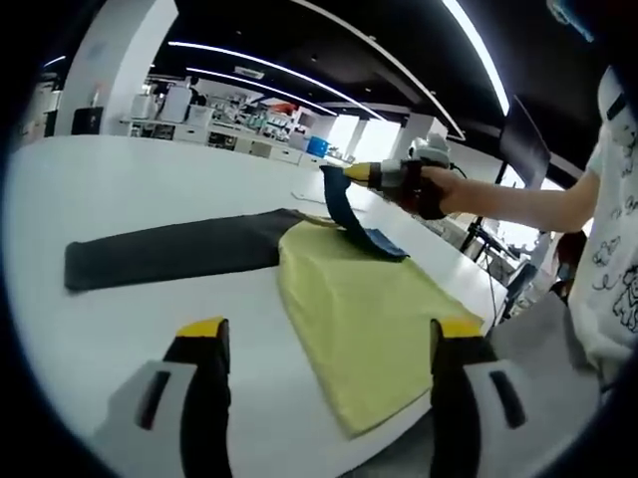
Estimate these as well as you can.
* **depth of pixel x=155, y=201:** 0.3 meters
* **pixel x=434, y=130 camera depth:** 4.0 meters
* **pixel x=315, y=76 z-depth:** 4.4 meters
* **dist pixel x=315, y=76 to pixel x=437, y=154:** 5.8 meters
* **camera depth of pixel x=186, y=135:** 1.7 meters
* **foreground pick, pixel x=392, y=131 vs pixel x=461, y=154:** pixel x=461, y=154
